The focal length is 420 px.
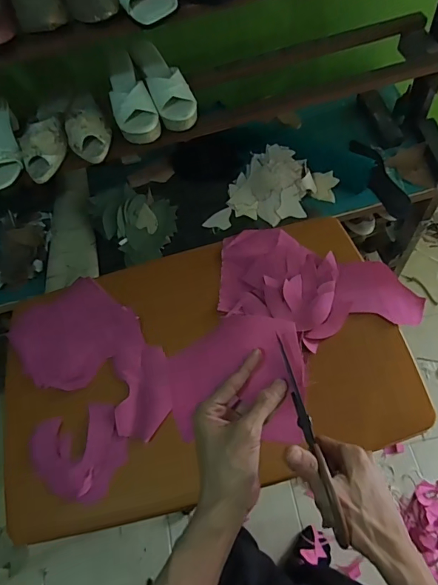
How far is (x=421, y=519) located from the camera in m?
1.210

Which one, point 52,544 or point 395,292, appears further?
point 52,544

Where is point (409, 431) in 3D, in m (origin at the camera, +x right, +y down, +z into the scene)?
(0.303, 0.220, 0.660)

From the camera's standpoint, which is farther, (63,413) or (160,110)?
(160,110)

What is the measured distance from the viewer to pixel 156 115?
0.828 metres

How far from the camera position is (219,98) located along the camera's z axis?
1.213 m

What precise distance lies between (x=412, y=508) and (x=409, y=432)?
75.2cm

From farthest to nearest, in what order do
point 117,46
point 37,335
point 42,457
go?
point 117,46, point 37,335, point 42,457

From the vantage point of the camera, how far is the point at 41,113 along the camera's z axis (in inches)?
35.21

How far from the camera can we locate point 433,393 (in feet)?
4.536

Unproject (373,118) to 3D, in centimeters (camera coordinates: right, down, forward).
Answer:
(41.7, -46.9, 112.2)

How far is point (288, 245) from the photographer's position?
2.833ft

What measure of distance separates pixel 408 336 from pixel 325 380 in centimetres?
86.2

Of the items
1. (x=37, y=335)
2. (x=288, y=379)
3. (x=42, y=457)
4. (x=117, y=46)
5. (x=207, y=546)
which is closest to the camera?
(x=207, y=546)

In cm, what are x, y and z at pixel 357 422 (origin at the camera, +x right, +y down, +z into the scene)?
(22.5, 21.0, 67.3)

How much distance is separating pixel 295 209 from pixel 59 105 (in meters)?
0.591

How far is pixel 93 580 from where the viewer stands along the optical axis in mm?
1277

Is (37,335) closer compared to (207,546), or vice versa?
(207,546)

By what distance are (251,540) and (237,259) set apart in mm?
866

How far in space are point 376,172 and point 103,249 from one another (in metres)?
0.710

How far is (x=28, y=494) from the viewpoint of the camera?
0.682 meters

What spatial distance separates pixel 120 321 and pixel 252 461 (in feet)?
1.654

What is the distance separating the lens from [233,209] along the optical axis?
1041 millimetres
